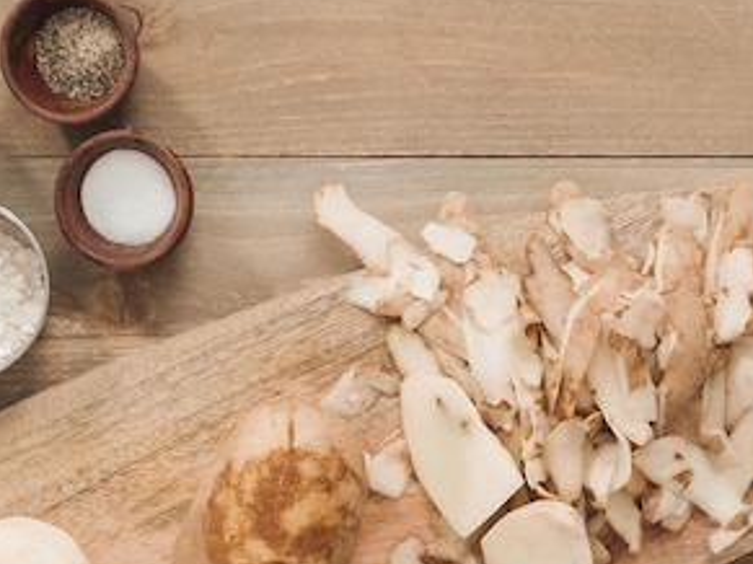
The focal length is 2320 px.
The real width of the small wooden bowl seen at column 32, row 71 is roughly 2.2 in.
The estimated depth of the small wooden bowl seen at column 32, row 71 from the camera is 36.4 in.
